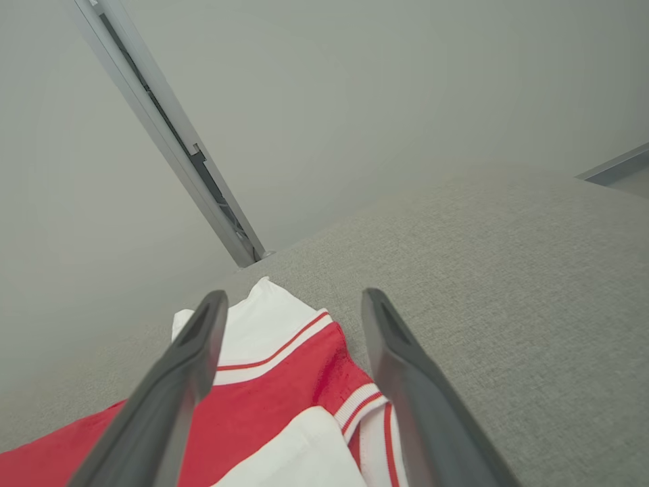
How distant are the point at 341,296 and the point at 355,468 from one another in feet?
0.47

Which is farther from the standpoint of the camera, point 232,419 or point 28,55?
point 28,55

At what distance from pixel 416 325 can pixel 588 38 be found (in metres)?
0.77

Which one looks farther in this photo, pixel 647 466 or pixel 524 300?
pixel 524 300

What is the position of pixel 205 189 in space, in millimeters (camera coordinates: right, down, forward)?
(-234, -106, 649)

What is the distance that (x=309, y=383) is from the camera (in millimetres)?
198

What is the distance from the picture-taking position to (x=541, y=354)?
0.19 meters

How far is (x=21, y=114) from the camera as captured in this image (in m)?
0.52

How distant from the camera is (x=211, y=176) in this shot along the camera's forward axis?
64.3 cm

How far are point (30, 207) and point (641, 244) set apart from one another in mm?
823

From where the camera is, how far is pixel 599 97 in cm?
74.2

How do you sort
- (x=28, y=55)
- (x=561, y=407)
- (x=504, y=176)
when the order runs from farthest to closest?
(x=28, y=55) → (x=504, y=176) → (x=561, y=407)

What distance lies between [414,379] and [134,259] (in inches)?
27.95

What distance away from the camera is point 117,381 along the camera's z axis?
0.29 meters

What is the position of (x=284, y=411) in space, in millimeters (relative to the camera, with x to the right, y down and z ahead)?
(-24, 101, 192)

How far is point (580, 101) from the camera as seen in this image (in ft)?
2.42

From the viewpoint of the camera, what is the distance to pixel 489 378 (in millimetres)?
185

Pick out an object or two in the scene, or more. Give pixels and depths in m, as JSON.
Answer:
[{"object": "garment", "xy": [277, 379], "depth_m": 0.215}, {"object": "metal frame post", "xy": [176, 135], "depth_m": 0.609}]
